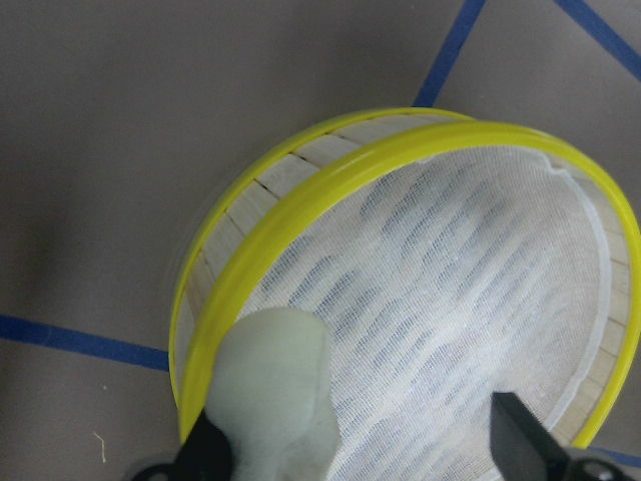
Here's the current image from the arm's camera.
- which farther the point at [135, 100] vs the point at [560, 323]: the point at [560, 323]
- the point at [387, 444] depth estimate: 24.4 centimetres
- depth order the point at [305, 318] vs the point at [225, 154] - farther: the point at [225, 154]
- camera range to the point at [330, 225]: 19.1 centimetres
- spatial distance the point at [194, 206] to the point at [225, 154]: 2.6 centimetres
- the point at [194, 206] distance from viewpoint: 19.6 centimetres
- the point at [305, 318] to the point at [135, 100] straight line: 10.8 centimetres
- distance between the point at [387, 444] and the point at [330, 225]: 12.9 centimetres
